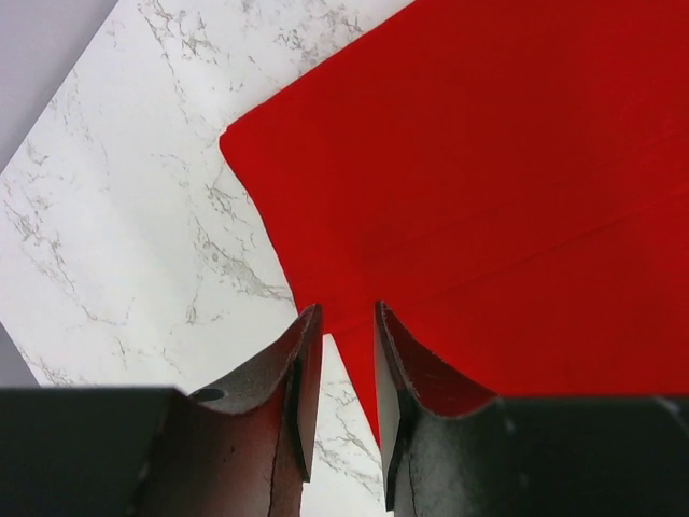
Does the TCP fall short of the red cloth at (477, 171) after 10 centimeters along its heading? True or false?
False

Give the lateral move that would center the gripper on the red cloth at (477, 171). Tell me briefly.
Should be 5.3 centimeters right.

